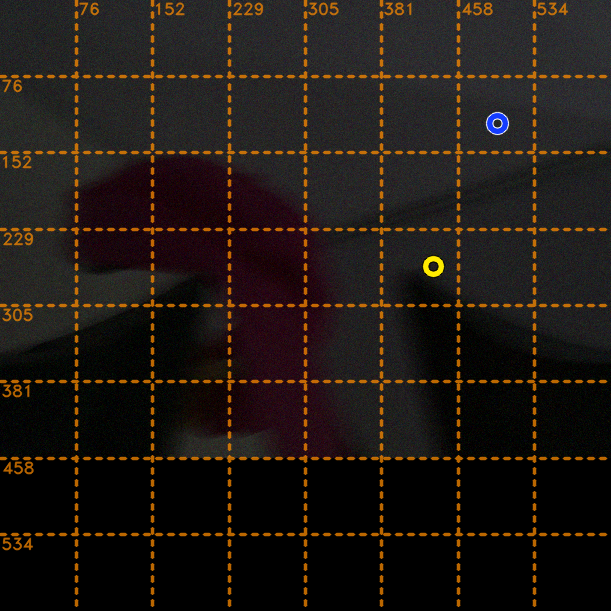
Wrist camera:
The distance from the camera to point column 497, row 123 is 690 mm.
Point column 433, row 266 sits 867 mm from the camera.
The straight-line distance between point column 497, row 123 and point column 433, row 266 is 339 mm.
